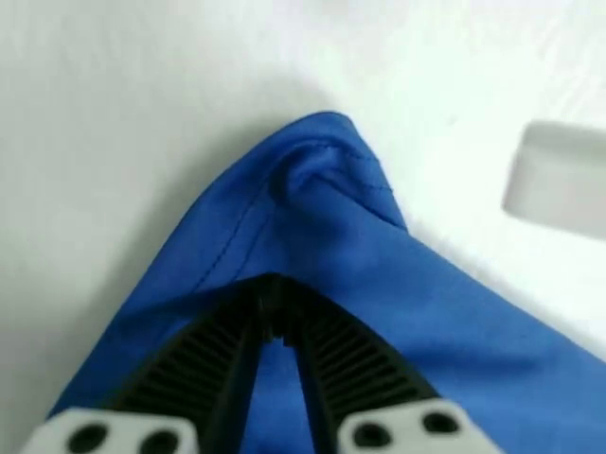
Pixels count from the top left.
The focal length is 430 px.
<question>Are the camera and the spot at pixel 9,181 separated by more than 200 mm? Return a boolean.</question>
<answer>False</answer>
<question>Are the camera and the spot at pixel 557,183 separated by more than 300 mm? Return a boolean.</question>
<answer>False</answer>
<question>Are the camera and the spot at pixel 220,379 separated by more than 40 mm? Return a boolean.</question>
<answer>True</answer>
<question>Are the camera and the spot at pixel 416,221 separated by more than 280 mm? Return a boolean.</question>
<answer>False</answer>
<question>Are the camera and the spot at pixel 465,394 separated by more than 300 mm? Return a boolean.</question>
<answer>False</answer>
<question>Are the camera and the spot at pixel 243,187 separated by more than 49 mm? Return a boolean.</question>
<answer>True</answer>
